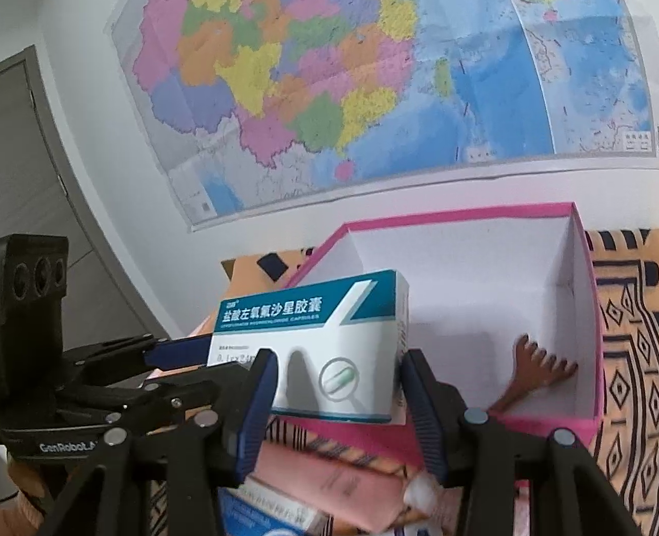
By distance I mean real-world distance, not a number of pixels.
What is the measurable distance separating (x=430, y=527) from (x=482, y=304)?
245 mm

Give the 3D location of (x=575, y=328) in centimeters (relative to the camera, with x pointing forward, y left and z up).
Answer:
(23.8, -24.3, -5.8)

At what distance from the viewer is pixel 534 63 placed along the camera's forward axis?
21.6cm

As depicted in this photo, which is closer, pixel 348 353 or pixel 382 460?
pixel 348 353

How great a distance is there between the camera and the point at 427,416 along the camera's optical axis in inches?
3.15

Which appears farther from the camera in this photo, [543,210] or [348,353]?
[543,210]

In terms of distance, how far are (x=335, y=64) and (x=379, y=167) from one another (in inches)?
5.80

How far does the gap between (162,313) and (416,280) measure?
4.374 ft

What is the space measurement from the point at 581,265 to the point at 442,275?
187 mm

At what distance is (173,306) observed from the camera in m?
1.229

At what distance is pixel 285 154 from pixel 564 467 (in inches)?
19.16

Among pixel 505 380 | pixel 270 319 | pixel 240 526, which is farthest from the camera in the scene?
pixel 505 380

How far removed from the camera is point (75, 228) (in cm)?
105.1

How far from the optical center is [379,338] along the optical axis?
121 millimetres

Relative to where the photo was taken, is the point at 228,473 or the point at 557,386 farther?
the point at 557,386

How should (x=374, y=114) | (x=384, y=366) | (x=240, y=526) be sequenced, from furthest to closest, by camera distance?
(x=374, y=114), (x=240, y=526), (x=384, y=366)

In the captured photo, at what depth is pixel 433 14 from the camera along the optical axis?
239 mm

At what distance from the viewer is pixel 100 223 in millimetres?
1132

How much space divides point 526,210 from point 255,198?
1.462 ft

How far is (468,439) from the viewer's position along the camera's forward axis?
0.218 ft

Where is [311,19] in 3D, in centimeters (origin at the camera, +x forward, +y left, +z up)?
(30.7, 2.6, 31.5)

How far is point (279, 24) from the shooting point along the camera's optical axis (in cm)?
33.0

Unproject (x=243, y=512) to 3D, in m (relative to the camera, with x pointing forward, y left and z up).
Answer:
(0.202, 0.075, -0.208)
